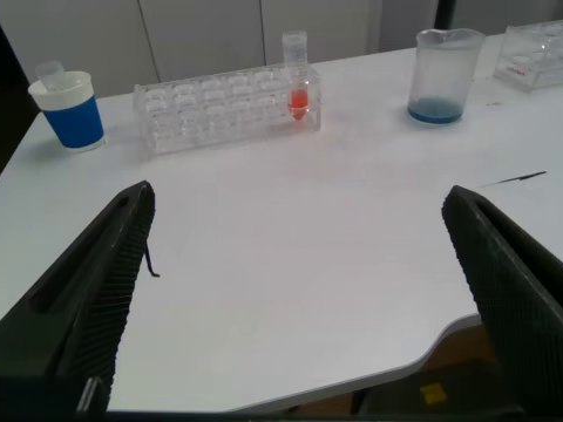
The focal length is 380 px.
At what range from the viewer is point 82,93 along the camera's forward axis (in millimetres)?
472

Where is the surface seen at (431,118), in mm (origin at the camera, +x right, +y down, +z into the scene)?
(199, -123, 515)

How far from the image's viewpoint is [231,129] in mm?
501

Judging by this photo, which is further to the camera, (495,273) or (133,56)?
(133,56)

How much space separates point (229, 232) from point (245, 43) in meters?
1.158

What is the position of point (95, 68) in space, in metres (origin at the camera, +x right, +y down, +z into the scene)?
(-0.616, -0.472, 1.218)

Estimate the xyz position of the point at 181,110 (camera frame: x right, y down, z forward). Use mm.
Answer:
(-125, -125, 465)

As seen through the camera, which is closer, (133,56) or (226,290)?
(226,290)

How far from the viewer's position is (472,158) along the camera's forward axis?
45.7 centimetres

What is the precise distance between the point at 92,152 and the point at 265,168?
0.251m

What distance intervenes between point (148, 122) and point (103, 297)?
0.425m

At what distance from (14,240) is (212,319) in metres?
0.248

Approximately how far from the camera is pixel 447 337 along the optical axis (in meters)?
0.290

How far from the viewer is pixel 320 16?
47.62 inches

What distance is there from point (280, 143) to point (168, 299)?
0.858 ft

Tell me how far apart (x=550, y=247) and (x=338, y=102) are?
343 mm

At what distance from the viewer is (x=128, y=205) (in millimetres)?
102

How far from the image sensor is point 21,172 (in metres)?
0.483

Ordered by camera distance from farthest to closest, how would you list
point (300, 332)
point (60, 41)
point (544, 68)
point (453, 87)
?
1. point (60, 41)
2. point (544, 68)
3. point (453, 87)
4. point (300, 332)

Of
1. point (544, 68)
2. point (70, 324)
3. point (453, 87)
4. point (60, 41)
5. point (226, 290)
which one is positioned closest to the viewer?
point (70, 324)

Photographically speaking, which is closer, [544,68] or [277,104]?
[277,104]

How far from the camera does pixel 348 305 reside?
1.027 feet

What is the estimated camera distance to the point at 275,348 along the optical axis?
0.287 m
